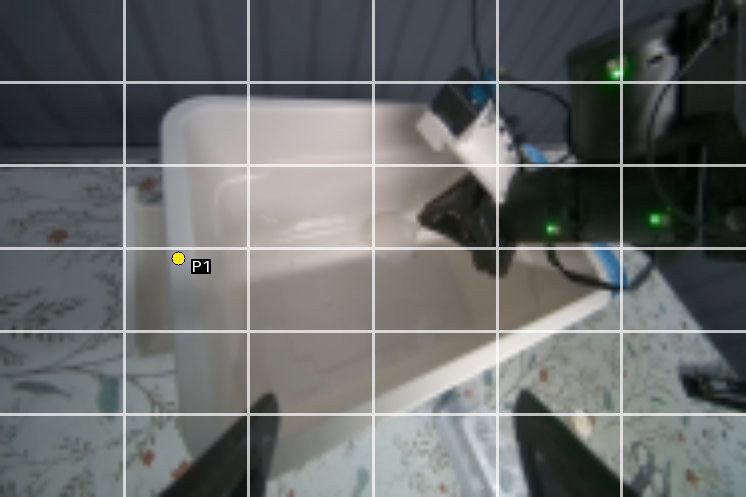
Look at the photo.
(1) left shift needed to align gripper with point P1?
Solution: Yes.
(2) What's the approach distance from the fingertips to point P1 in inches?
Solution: 2.8 in.
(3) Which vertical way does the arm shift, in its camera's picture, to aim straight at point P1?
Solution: Up.
